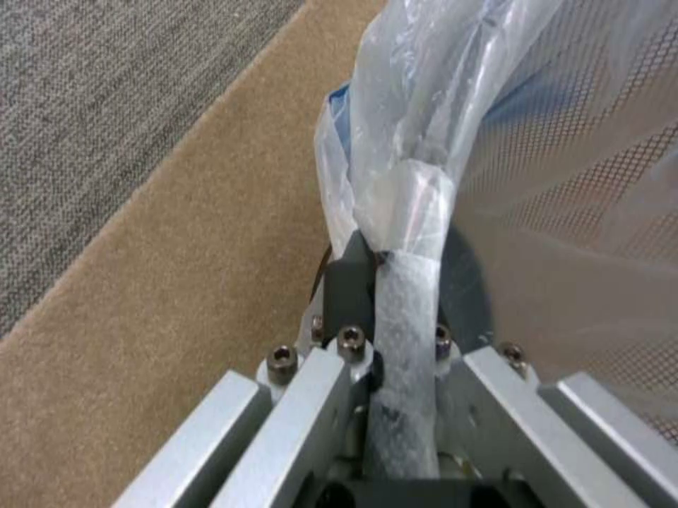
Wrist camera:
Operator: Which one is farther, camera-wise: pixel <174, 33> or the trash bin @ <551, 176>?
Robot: pixel <174, 33>
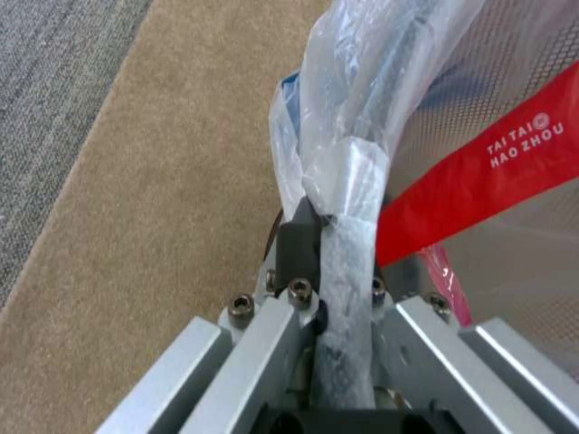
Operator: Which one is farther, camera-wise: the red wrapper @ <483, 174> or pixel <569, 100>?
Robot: the red wrapper @ <483, 174>
